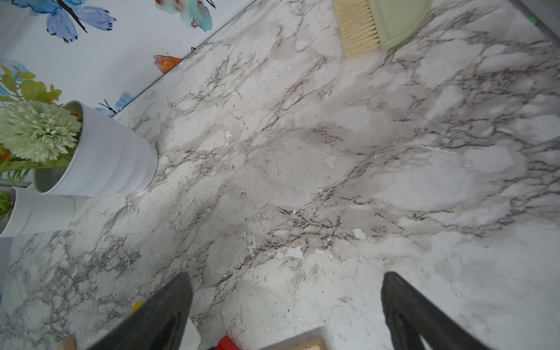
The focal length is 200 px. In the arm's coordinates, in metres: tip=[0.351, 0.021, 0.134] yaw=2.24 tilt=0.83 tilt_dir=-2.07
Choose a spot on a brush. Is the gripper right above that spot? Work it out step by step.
Brush: at (358, 29)
Going straight down, the gripper lands at: (330, 258)
Gap right in the picture ≈ 0.052 m
Gap up in the picture ≈ 0.252 m
Picture right, in the arm's axes = (cos(yaw), sin(yaw)) = (cos(2.24), sin(2.24)) = (-0.620, 0.784)
Picture up, in the arm's axes = (-sin(yaw), cos(yaw)) = (-0.784, -0.620)
Move = gap right × picture right + gap up × picture up = 0.052 × (-0.620, 0.784) + 0.252 × (-0.784, -0.620) = (-0.230, -0.115) m
New position = tip + move = (0.351, 0.021) + (-0.230, -0.115) = (0.121, -0.094) m
Distance to move = √((-0.230)² + (-0.115)²) = 0.257 m
Lined up (within 0.02 m)? 0.257 ≥ 0.02, so no
